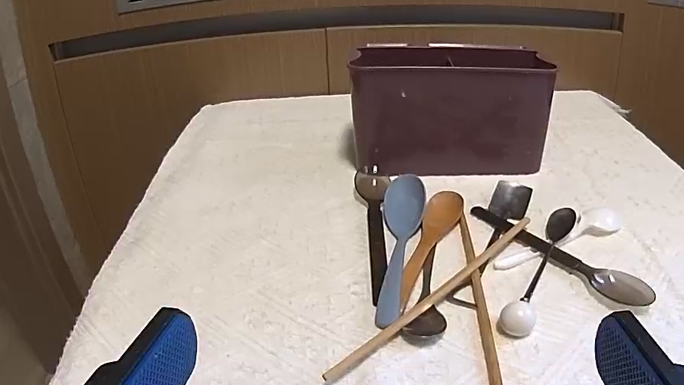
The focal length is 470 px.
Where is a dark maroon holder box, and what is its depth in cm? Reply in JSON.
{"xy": [452, 106], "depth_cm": 40.9}
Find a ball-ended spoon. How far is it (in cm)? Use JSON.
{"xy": [519, 316], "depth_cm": 26.3}
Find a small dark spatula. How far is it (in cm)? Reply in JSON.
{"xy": [508, 202], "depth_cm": 38.7}
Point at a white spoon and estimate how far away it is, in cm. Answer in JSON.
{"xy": [577, 231], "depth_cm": 35.4}
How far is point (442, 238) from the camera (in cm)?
35.7
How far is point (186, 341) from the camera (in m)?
0.103
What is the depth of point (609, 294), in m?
0.280
